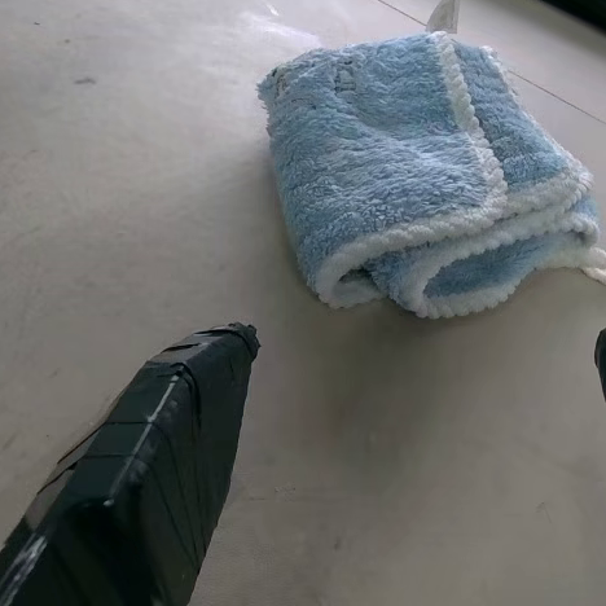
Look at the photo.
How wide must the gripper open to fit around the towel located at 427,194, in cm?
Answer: 9.8
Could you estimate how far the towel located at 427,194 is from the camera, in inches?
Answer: 5.9
